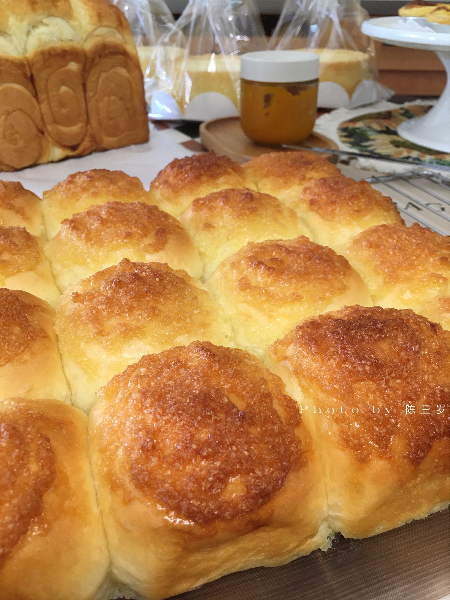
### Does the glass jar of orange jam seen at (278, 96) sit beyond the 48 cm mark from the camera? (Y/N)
Y

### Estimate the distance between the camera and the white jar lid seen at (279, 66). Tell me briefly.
70.7 cm from the camera.

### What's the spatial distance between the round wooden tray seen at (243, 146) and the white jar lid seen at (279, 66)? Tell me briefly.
Roughly 9.4 cm.

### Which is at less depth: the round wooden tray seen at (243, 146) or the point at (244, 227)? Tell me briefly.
The point at (244, 227).

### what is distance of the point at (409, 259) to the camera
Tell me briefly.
51.9 cm or so.

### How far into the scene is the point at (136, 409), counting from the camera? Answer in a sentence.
The point at (136, 409) sits about 42.1 cm away.

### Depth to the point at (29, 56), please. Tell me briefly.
Roughly 70.4 cm.

